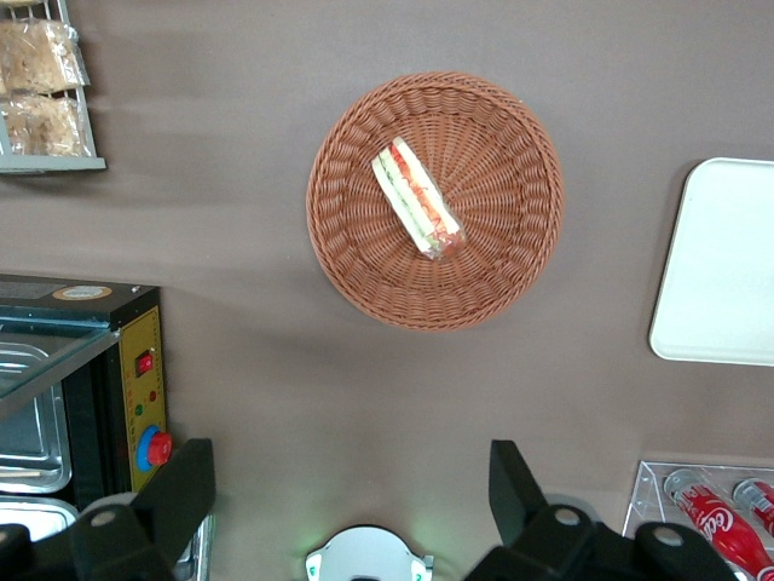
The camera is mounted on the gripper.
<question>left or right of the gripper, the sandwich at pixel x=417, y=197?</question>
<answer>Right, I think.</answer>
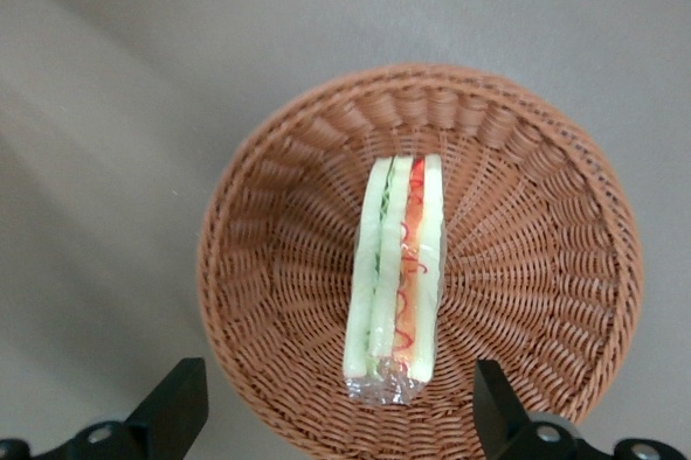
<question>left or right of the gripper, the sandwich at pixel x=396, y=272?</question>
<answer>Right, I think.</answer>
